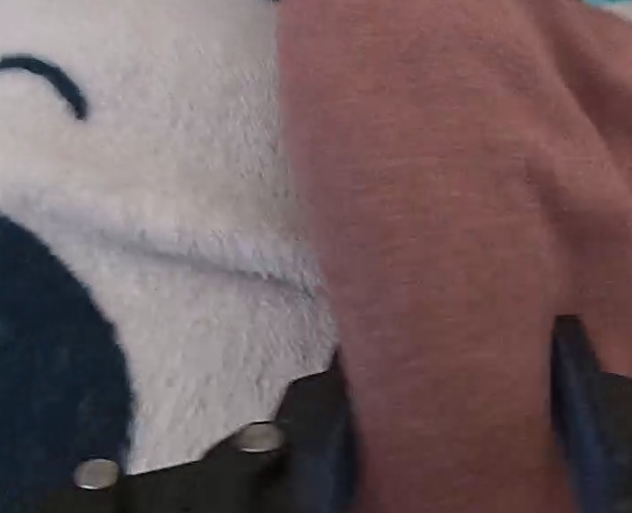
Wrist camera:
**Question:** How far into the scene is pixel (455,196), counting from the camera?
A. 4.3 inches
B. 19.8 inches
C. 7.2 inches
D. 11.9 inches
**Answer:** A

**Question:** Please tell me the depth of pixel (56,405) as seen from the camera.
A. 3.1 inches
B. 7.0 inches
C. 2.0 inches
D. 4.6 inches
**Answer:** D

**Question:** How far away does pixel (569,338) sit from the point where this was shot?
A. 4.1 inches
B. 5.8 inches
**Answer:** A

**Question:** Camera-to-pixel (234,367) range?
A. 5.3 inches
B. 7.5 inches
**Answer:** A

